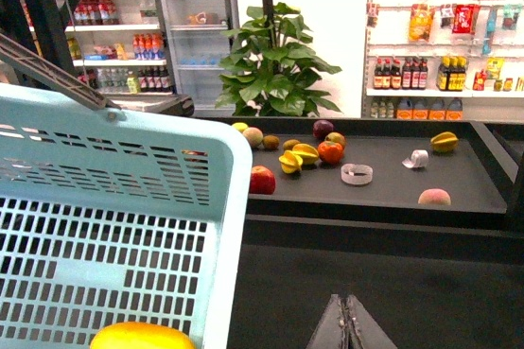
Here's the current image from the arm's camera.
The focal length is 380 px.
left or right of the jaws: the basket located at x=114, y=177 Left!
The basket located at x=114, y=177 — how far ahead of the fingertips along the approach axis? 32 cm along the approach axis.
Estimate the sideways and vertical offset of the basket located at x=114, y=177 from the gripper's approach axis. It's 22 cm left and 10 cm down in the gripper's frame.
